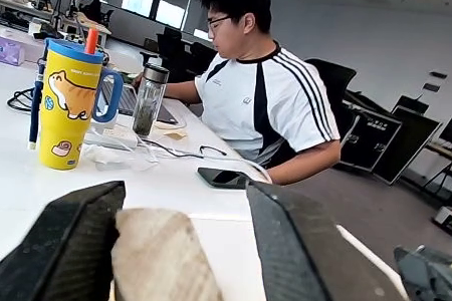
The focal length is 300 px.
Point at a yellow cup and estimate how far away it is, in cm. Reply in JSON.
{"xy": [73, 72], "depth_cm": 47.7}
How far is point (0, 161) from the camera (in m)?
0.517
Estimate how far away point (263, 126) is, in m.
1.079
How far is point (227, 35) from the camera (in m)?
1.057
